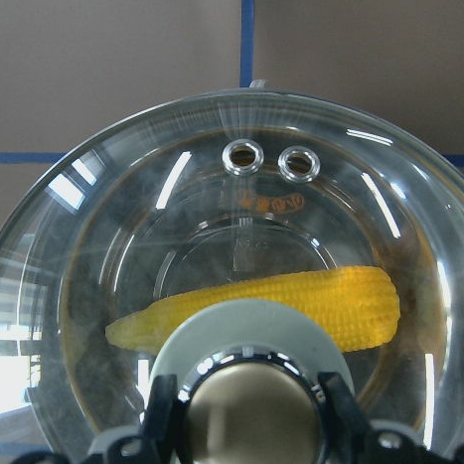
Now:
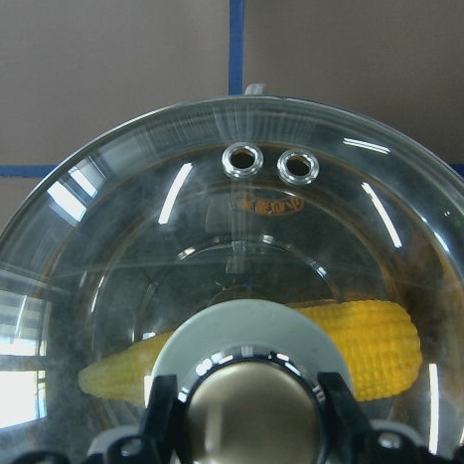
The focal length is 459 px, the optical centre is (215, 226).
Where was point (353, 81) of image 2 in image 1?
[351, 80]
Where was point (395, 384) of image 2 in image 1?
[377, 334]
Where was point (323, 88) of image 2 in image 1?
[324, 86]
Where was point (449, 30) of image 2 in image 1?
[438, 34]
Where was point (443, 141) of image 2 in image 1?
[431, 133]
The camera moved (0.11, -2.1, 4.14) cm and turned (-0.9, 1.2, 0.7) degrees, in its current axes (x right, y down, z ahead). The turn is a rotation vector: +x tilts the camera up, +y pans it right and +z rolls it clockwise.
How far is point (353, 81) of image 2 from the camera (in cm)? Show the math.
Match in image 1: (351, 80)
Lens distortion: small
Without the rotation = (351, 80) rotated by (0.9, -1.2, -0.7) degrees = (339, 71)
Parallax in x = 339 - 353 = -14 px
Pixels from centre = 339 - 215 = 124 px
Depth = (focal length · move right - pixels from centre · move ahead) / parallax = (459 · 0.11 - 124 · 4.14) / (-14) = (50.49 - 513.36) / (-14) = -462.87 / (-14) = 33.1 cm
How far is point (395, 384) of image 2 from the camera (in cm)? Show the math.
Match in image 1: (377, 334)
Lens distortion: small
Without the rotation = (377, 334) rotated by (0.9, -1.2, -0.7) degrees = (367, 324)
Parallax in y = 324 - 384 = -60 px
Pixels from centre = 324 - 226 = 98 px
Depth = (focal length · move down - pixels from centre · move ahead) / parallax = (459 · (-2.1) - 98 · 4.14) / (-60) = (-963.9 - 405.72) / (-60) = -1369.62 / (-60) = 22.8 cm
